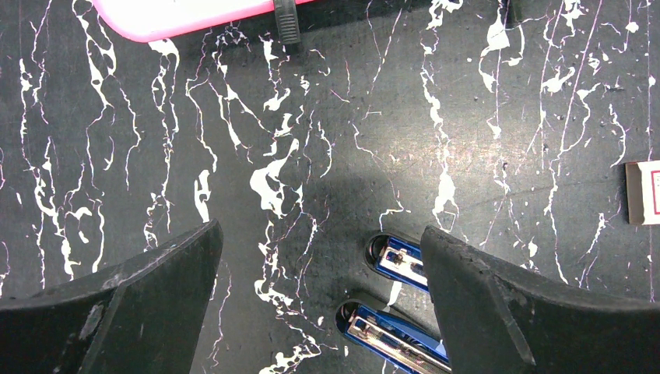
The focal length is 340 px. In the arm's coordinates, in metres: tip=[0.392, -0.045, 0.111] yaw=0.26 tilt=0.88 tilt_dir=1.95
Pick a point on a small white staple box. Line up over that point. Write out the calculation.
Small white staple box: at (642, 171)
Going straight down, the gripper lands at: (339, 214)
Gap right in the image ~ 0.186 m
Gap up in the image ~ 0.029 m
Image right, in the arm's axes = (cos(yaw), sin(yaw)) = (cos(0.26), sin(0.26)) = (0.966, 0.257)
Image up, in the arm's axes = (-sin(yaw), cos(yaw)) = (-0.257, 0.966)
Move = gap right * image right + gap up * image up = 0.186 * (0.966, 0.257) + 0.029 * (-0.257, 0.966) = (0.172, 0.076) m
Target = tip + move = (0.392, -0.045) + (0.172, 0.076) = (0.564, 0.031) m
Length of the move = sqrt(0.172**2 + 0.076**2) = 0.188 m
Lined up already (within 0.02 m)? 0.188 >= 0.02, so no
